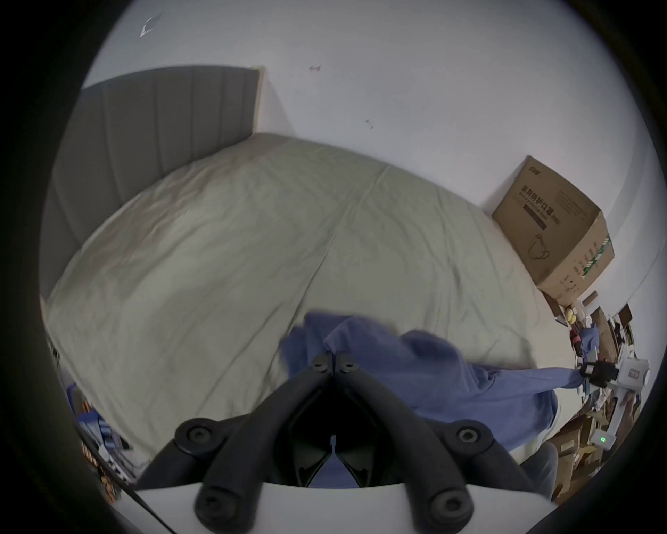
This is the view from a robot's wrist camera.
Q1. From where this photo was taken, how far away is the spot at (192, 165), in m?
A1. The spot at (192, 165) sits about 0.454 m away.

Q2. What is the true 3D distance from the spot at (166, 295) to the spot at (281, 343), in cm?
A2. roughly 17.6 cm

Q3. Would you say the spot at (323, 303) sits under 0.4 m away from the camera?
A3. yes

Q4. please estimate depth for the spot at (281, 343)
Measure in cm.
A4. Roughly 21.2 cm.

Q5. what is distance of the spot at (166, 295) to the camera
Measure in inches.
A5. Around 8.0 in.

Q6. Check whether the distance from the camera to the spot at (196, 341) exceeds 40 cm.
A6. no

